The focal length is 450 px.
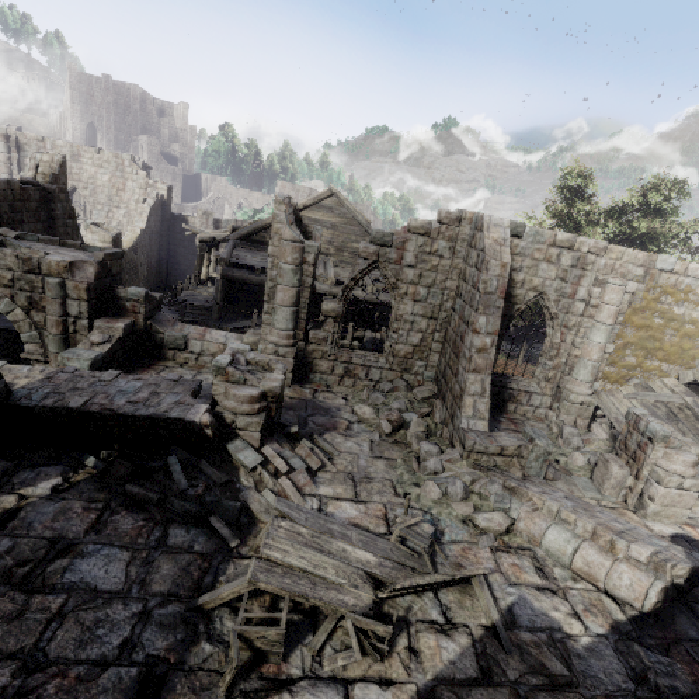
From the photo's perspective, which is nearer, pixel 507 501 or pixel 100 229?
pixel 507 501

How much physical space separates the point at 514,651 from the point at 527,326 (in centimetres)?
2594

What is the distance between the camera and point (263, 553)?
232 inches

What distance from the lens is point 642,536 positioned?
766 centimetres

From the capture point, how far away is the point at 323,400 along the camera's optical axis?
44.4ft

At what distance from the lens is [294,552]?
6.14 meters

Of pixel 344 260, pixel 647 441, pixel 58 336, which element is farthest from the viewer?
pixel 344 260

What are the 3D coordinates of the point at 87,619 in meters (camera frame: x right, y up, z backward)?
(-3.27, -3.40, -5.63)

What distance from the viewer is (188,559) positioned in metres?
6.79

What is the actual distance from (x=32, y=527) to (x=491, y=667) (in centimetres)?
710

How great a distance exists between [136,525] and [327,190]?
17351 mm

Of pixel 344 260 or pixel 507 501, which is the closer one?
pixel 507 501

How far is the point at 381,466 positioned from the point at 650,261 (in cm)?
1092

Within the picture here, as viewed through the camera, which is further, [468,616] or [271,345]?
[271,345]

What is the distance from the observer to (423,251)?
45.0 ft

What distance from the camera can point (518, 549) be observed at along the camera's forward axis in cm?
815

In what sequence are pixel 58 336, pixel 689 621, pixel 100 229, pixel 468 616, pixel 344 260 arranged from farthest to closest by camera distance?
1. pixel 100 229
2. pixel 344 260
3. pixel 58 336
4. pixel 689 621
5. pixel 468 616

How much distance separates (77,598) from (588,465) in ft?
38.6

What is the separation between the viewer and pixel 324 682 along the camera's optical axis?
17.0 ft

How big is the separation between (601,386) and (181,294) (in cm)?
1970

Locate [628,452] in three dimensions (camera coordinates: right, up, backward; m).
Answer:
(7.06, -2.61, -10.64)

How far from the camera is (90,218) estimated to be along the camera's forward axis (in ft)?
117

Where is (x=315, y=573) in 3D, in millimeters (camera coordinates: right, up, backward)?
(-466, -3116, -6036)
